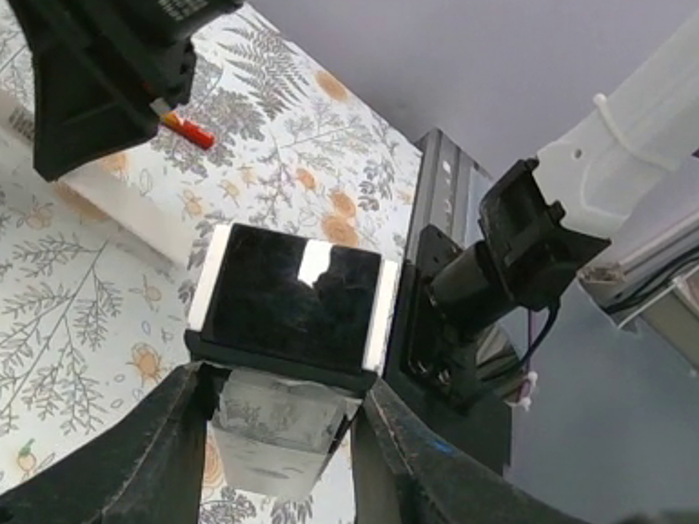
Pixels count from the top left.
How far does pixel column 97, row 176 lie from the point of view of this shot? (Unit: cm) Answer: Its depth is about 40.3 centimetres.
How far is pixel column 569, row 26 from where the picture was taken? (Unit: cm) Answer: The depth is 74.7 centimetres.
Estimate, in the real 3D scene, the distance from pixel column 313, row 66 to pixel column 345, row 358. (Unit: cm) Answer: 66.3 centimetres or so.
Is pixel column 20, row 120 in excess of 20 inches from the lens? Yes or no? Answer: no
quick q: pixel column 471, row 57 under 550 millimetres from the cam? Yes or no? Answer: no
